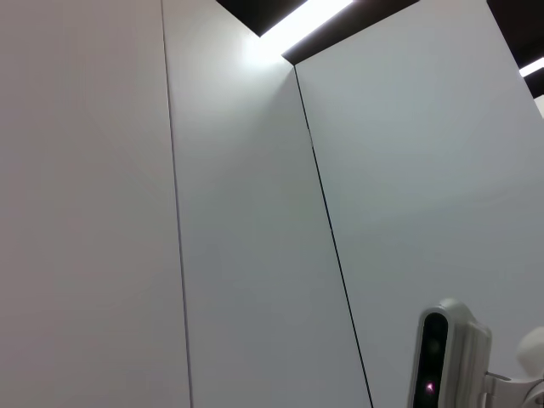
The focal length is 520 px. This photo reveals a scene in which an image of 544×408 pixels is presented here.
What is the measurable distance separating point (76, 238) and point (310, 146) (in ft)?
2.285

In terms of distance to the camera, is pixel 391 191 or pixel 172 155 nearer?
pixel 172 155

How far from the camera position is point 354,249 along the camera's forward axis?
1.003 m

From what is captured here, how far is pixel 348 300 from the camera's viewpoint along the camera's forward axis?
0.990 metres

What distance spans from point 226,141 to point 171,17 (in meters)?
0.195

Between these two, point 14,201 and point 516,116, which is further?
point 516,116

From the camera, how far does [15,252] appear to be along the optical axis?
16.57 inches

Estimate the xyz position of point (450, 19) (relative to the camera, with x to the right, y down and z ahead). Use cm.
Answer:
(34.7, -35.3, 98.8)

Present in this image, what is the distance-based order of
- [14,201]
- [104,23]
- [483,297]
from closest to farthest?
[14,201]
[104,23]
[483,297]

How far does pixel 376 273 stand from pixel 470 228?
0.184 meters

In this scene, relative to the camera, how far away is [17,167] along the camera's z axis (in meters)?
0.448

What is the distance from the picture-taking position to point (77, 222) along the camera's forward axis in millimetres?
483

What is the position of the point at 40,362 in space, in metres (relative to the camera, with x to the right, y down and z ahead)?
(-0.176, 0.122, 0.408)

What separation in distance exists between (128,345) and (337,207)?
2.084ft

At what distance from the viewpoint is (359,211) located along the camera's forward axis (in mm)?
1017

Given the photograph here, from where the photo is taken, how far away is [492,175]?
2.901ft

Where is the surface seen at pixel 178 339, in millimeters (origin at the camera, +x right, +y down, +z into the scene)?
(-93, 141, 551)

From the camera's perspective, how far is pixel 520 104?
0.883m

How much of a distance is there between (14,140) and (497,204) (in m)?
0.734

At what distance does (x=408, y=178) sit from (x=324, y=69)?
13.31 inches

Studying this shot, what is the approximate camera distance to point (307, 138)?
109.1 cm

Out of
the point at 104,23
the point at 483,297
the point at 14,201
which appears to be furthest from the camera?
the point at 483,297
